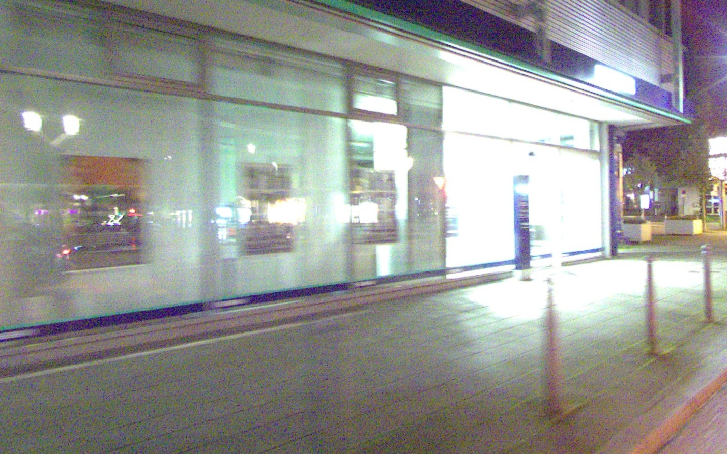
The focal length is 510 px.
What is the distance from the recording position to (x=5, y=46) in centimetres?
446

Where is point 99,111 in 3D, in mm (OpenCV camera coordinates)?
(-2931, -1238, 5469)

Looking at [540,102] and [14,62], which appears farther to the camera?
[540,102]

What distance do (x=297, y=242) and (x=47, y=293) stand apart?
10.6ft

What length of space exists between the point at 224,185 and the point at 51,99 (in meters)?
2.14

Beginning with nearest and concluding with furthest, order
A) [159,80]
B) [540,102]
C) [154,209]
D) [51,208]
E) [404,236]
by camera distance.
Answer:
1. [51,208]
2. [159,80]
3. [154,209]
4. [404,236]
5. [540,102]

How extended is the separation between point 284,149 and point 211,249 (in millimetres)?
2060

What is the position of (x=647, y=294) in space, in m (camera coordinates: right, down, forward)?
(4.30, 0.98, 7.86)

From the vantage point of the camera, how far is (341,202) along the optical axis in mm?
7966

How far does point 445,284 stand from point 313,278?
2432mm

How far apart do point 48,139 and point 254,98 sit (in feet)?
8.54

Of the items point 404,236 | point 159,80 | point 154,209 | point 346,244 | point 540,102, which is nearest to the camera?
point 159,80

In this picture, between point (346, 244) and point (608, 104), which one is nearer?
point (346, 244)

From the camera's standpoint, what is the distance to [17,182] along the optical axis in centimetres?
448

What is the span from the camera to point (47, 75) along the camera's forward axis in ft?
15.1

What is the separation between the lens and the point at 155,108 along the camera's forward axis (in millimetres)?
5902

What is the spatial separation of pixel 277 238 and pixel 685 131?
172 feet

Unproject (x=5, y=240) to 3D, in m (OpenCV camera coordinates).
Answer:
(-3.27, 0.12, 4.52)

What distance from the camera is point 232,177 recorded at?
6.67 meters

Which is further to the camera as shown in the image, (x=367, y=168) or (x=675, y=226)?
(x=675, y=226)

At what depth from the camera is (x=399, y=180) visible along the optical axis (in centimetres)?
861

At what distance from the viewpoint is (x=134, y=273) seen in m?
5.80

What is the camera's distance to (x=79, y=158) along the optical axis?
5213 millimetres
